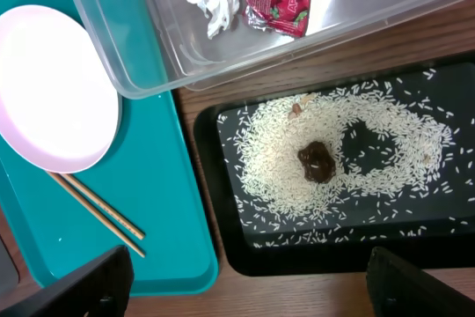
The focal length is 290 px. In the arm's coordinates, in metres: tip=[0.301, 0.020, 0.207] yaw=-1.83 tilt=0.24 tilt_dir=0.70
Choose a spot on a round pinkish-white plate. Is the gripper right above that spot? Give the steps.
Round pinkish-white plate: pixel (52, 98)
Where the gripper would land: (290, 134)
Offset right in the image ≈ -0.286 m
Offset up in the image ≈ 0.030 m
Image right, in the arm's axes = (cos(yaw), sin(yaw)) = (cos(-1.83), sin(-1.83)) = (-0.256, -0.967)
Image up, in the arm's axes = (-sin(yaw), cos(yaw)) = (0.967, -0.256)
Move = offset right × image right + offset up × image up = -0.286 × (-0.256, -0.967) + 0.030 × (0.967, -0.256) = (0.102, 0.269) m
New position = tip + move = (0.301, 0.020) + (0.102, 0.269) = (0.403, 0.289) m
Distance to move = √(0.102² + 0.269²) = 0.288 m
Lined up (within 0.02 m)? 0.288 ≥ 0.02, so no
